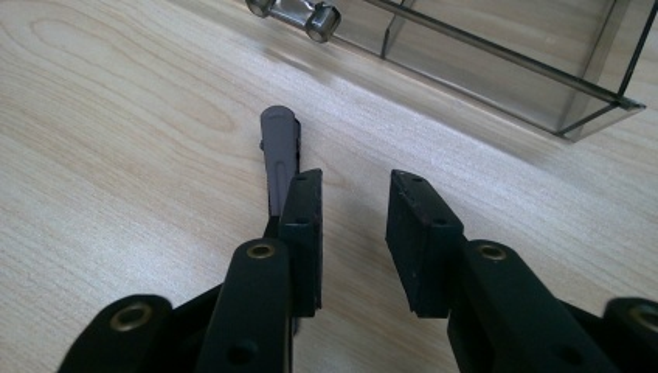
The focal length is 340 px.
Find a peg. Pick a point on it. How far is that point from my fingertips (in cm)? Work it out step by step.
Where the fingertips would meet: pixel (355, 206), depth ≈ 11.2 cm
Peg: pixel (280, 149), depth ≈ 11.7 cm
Forward = object depth - fingertip depth = 11.7 - 11.2 = 0.5 cm
Right of the fingertips ≈ -2.6 cm
Down from the fingertips ≈ -1.9 cm
Straight-line distance = sqrt(forward^2 + right^2 + down^2) = sqrt(0.5^2 + (-2.6)^2 + (-1.9)^2) = 3.3 cm
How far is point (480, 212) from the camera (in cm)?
12.0
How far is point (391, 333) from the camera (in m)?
0.113
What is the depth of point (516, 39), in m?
0.134
